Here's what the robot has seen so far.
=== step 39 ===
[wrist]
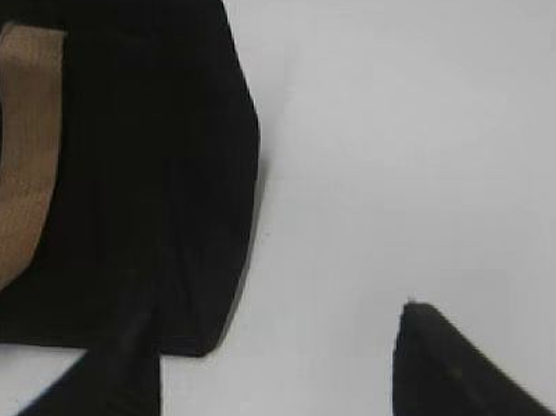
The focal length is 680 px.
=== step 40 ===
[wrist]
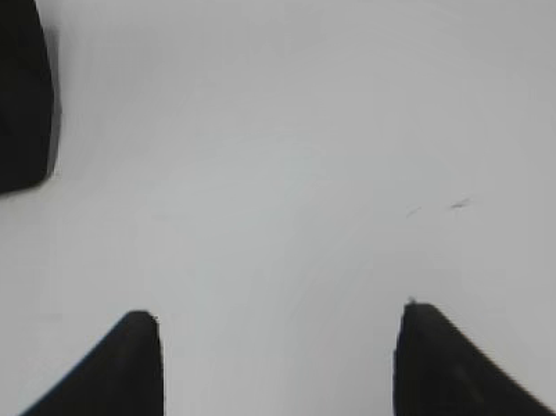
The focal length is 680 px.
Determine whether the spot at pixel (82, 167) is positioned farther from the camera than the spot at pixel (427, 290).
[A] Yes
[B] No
A
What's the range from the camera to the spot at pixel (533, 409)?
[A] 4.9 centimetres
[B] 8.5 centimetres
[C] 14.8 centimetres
B
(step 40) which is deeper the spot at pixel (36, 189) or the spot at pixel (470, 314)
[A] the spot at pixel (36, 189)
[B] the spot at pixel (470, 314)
A
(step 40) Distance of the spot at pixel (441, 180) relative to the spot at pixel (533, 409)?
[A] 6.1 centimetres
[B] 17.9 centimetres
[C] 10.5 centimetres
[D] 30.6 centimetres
D
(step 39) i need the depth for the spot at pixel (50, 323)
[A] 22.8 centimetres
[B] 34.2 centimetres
B
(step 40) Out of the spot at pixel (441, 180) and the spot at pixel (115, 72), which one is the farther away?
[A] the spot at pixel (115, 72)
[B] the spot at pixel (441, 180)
A
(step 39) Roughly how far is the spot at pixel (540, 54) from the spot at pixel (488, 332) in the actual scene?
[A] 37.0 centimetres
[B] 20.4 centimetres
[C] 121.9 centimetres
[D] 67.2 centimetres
B
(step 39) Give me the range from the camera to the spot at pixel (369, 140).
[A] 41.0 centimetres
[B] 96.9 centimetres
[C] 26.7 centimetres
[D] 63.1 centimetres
A
